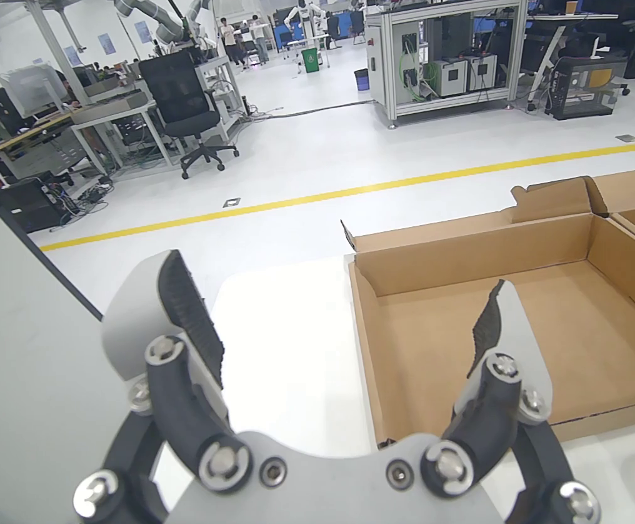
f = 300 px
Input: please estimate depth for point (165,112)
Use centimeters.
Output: The camera is 284.3 centimeters from point (165,112).
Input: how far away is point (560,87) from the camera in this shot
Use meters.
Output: That's 2.313 meters.
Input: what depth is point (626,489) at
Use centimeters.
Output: I'd say 18.9 centimeters.
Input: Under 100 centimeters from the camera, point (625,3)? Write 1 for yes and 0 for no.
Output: 0
